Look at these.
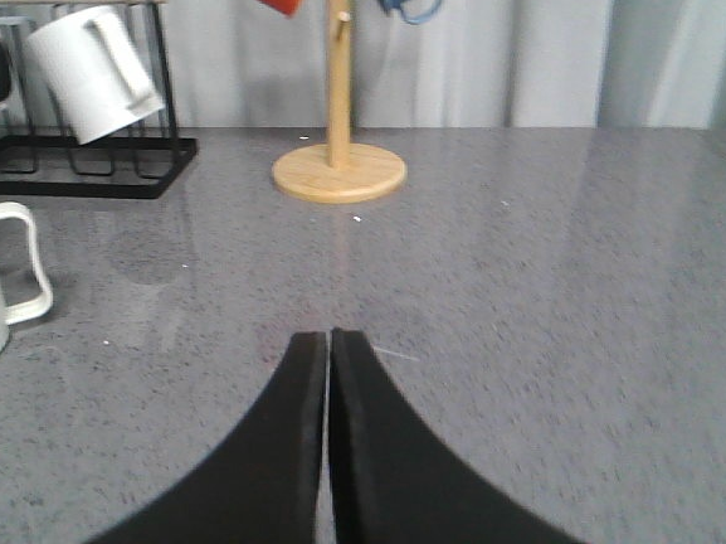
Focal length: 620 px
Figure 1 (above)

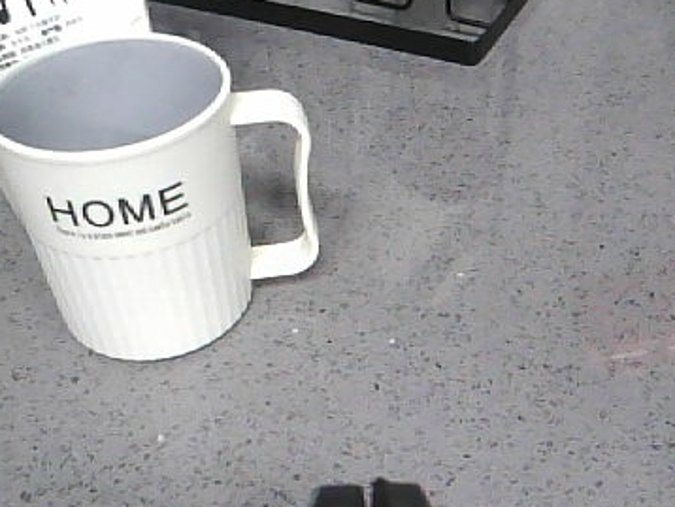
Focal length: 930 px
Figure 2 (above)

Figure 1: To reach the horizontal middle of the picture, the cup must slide right.
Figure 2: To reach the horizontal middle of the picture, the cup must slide right.
